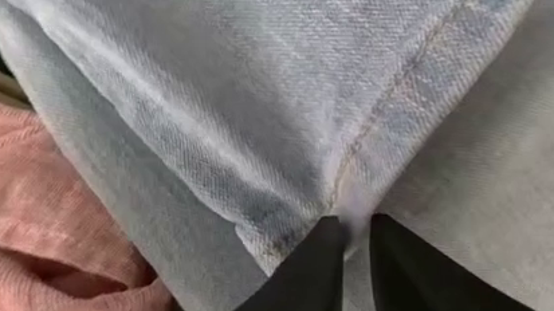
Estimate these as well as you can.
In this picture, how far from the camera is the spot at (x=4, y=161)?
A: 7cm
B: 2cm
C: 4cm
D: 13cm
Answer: D: 13cm
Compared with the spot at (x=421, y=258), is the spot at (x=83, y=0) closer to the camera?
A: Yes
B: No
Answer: B: No
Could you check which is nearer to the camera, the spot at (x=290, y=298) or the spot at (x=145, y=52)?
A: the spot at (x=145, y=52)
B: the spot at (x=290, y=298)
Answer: B: the spot at (x=290, y=298)
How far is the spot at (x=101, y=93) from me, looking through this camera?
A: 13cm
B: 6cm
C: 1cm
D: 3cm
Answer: A: 13cm
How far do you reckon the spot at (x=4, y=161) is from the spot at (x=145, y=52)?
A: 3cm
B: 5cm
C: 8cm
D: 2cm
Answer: B: 5cm
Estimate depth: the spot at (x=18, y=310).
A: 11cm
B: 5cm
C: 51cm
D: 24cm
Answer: A: 11cm
